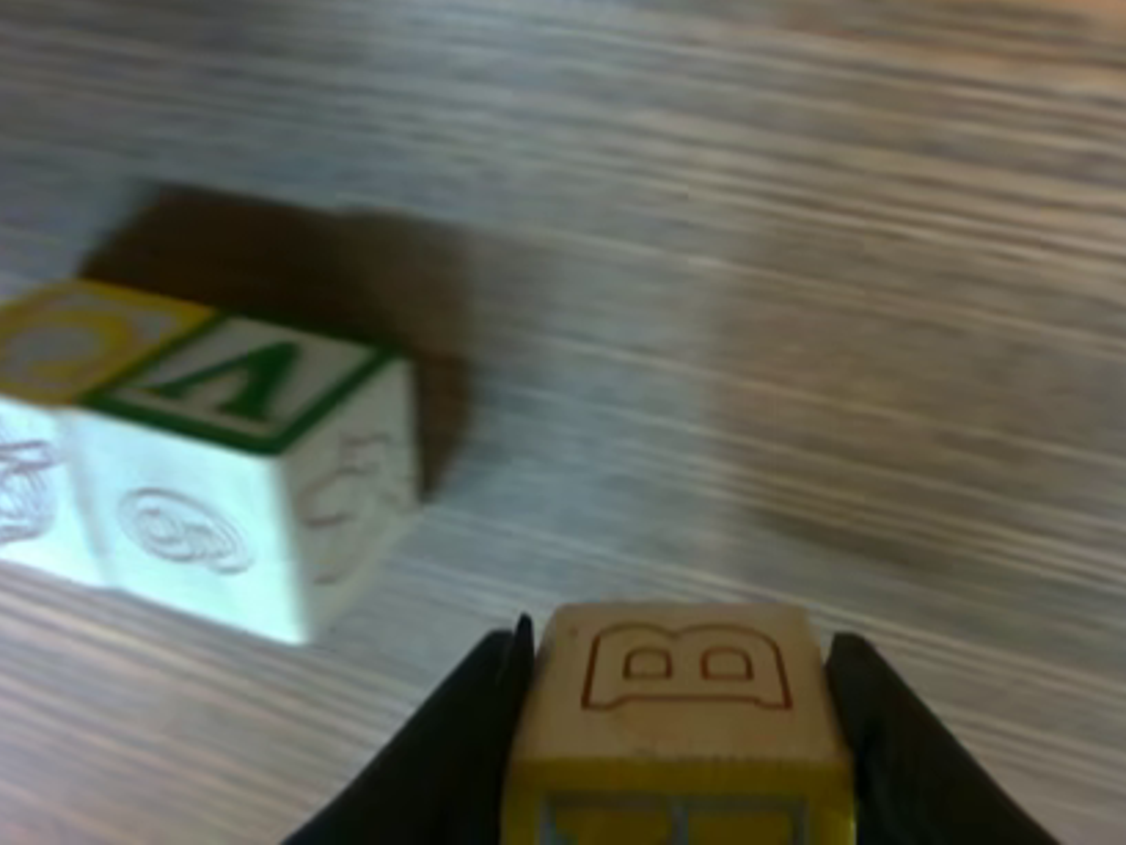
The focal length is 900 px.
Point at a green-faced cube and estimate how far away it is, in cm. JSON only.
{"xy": [243, 436], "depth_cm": 10.4}
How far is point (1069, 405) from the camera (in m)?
0.103
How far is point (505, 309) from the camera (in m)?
0.118
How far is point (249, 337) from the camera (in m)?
0.123
